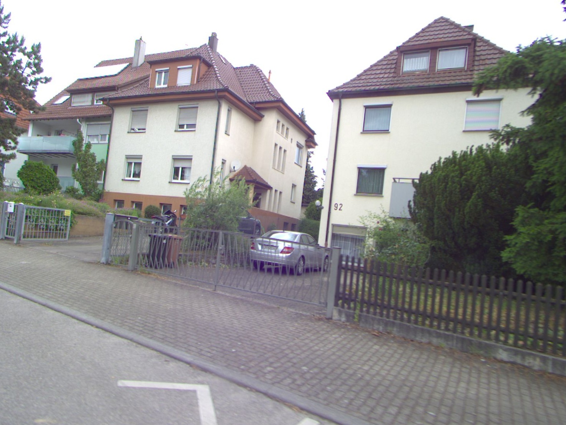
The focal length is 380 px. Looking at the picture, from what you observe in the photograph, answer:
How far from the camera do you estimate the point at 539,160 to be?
856cm

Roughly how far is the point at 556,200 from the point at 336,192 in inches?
411

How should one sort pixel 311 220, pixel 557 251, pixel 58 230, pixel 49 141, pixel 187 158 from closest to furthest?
1. pixel 557 251
2. pixel 58 230
3. pixel 187 158
4. pixel 311 220
5. pixel 49 141

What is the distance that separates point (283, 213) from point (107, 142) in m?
13.1

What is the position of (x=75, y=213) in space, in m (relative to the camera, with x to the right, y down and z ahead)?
(-8.52, 0.02, 15.01)

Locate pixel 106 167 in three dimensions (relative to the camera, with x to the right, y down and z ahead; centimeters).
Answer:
(-1131, -278, 2372)

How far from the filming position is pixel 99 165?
23.2 meters

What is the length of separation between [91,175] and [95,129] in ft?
17.2

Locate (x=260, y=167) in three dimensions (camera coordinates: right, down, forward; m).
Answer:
(-1.44, -2.70, 23.88)

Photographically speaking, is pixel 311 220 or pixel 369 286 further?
pixel 311 220

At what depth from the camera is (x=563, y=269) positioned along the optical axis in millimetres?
6987

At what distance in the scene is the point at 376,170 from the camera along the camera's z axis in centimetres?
1758

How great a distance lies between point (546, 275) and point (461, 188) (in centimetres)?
272

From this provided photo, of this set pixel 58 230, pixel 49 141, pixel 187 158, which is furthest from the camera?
pixel 49 141

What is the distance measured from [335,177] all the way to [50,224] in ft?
39.2

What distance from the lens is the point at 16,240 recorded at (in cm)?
1143

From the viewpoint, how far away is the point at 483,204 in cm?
887

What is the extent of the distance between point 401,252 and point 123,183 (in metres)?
18.5

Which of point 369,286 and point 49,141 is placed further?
point 49,141

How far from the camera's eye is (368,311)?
668cm

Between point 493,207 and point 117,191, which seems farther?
point 117,191

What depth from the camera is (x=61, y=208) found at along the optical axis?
14.0m

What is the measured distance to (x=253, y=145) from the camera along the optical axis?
24.2 m
